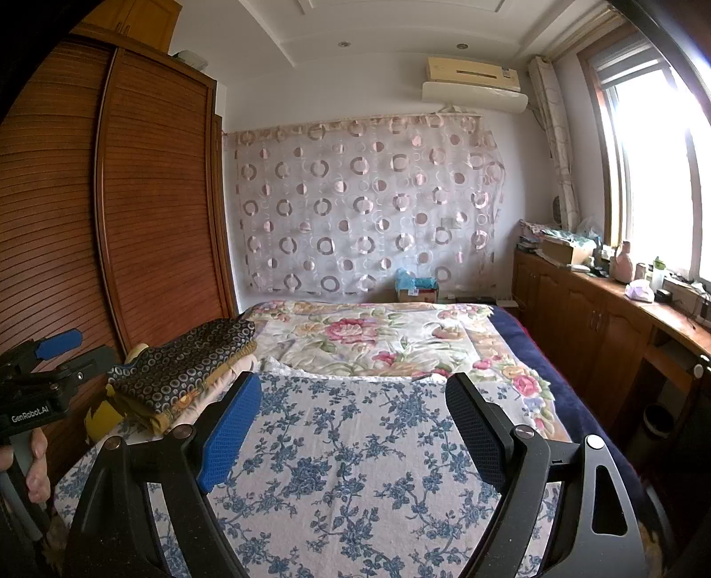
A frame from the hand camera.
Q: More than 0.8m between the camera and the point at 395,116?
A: yes
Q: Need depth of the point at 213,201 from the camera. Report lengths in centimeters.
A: about 131.8cm
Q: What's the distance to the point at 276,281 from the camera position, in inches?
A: about 93.8in
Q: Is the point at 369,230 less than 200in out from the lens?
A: yes
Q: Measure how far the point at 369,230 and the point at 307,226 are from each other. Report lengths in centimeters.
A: about 50.7cm
